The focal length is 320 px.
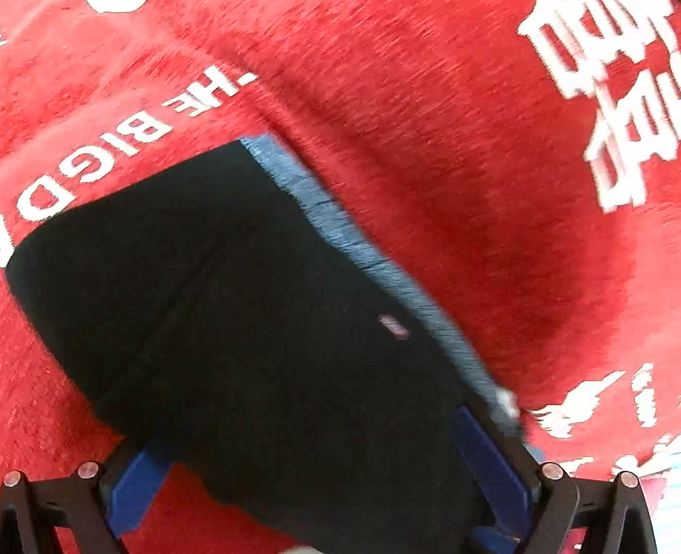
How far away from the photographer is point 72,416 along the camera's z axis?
0.274 feet

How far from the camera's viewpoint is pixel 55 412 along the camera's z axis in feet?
0.259

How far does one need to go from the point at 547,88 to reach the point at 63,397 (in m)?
0.330

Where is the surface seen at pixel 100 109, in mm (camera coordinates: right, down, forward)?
(-157, -120, 145)

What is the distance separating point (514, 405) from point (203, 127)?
446mm

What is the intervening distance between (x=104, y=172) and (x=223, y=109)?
108 millimetres

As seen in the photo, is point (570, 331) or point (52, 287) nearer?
point (52, 287)

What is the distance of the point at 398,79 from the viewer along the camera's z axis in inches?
7.31

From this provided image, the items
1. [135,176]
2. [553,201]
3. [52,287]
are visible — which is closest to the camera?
[52,287]

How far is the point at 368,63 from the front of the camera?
184mm

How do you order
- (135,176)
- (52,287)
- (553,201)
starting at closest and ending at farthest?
(52,287)
(135,176)
(553,201)

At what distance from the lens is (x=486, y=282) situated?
0.838ft

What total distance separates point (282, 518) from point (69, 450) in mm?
107

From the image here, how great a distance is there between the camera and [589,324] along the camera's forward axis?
0.249 metres

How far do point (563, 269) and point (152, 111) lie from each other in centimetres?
33.9

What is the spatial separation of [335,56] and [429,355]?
0.221 metres

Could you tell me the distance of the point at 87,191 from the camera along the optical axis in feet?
0.402

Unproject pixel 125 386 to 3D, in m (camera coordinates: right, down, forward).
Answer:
(-0.088, 0.043, 0.102)

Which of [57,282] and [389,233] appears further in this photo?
[389,233]

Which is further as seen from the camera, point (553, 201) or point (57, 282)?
point (553, 201)

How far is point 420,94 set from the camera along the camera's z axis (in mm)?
188

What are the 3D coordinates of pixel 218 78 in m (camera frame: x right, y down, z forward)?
(-0.093, -0.162, 0.204)

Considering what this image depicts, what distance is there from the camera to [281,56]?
0.195 metres
